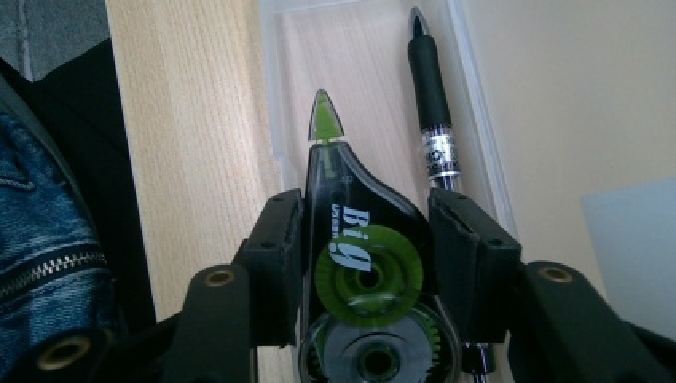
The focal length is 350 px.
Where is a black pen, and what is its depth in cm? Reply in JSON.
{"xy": [423, 58], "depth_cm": 13.5}
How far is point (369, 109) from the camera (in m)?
0.144
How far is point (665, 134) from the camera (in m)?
0.135
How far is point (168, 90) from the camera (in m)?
0.150
